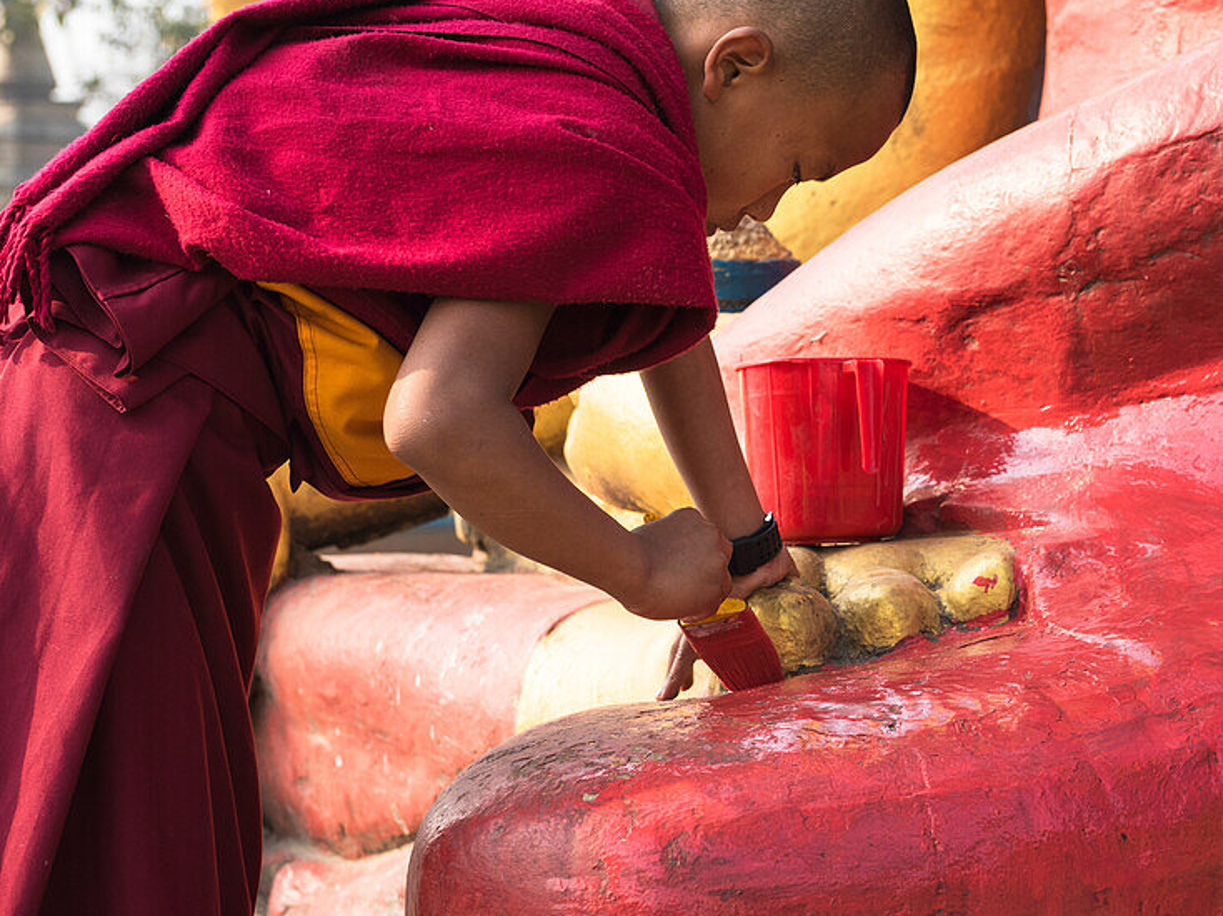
1. Find the true width of the red plastic bucket at pixel (827, 443). (in feet)
approximately 0.5ft
